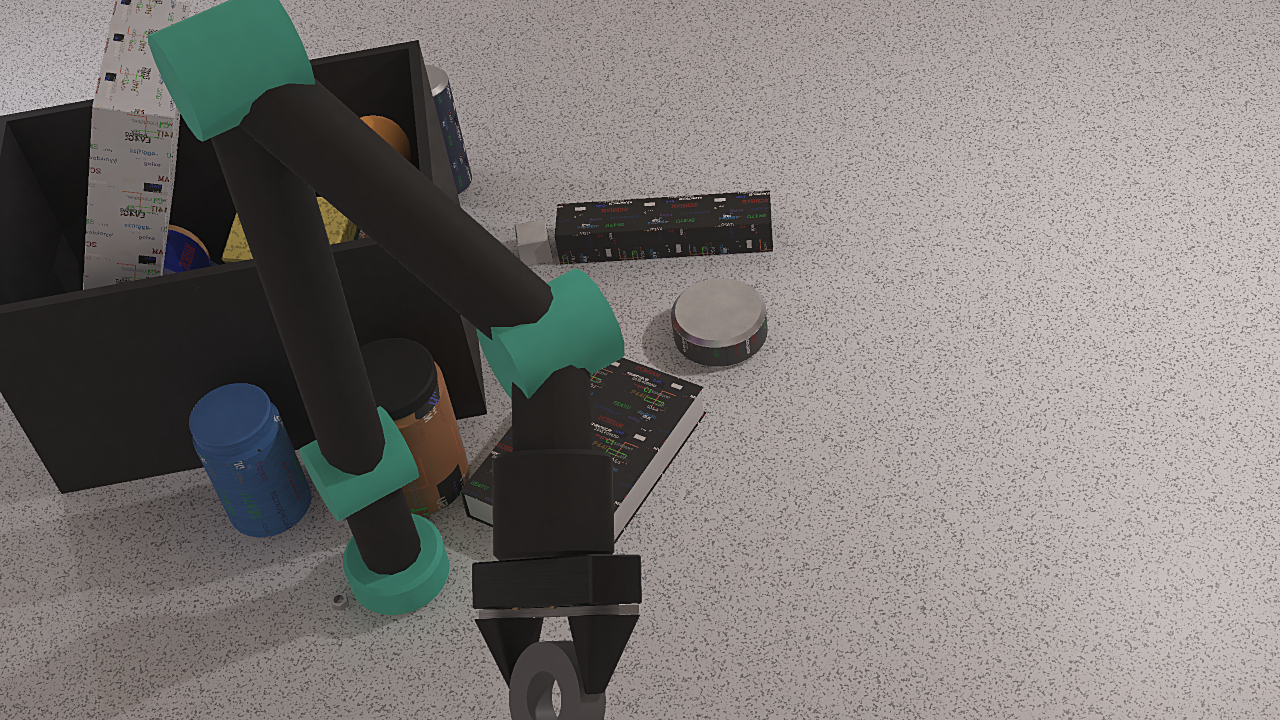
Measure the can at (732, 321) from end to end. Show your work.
True size ≈ 8.3 cm
Edges: (672, 326), (766, 319)
Size in pixels = √((766 − 672)² + (326 − 319)²) = 94 px
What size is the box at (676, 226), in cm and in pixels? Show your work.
True size ≈ 20.4 cm
Edges: (555, 234), (771, 220)
Size in pixels = √((771 − 555)² + (234 − 220)²) = 216 px
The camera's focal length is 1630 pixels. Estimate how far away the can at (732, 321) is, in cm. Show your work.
Depth = focal length × true size / size in pixels = 1630 × 8.3 / 94 = 143.9 cm
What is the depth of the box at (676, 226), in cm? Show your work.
Depth = focal length × true size / size in pixels = 1630 × 20.4 / 216 = 153.9 cm
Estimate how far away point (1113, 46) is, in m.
1.692
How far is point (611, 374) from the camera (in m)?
1.410
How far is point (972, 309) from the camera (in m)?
1.463
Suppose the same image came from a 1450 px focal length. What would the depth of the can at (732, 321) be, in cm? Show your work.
Depth = focal length × true size / size in pixels = 1450 × 8.3 / 94 = 128.0 cm
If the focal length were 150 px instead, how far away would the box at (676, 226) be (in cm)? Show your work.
Depth = focal length × true size / size in pixels = 150 × 20.4 / 216 = 14.2 cm
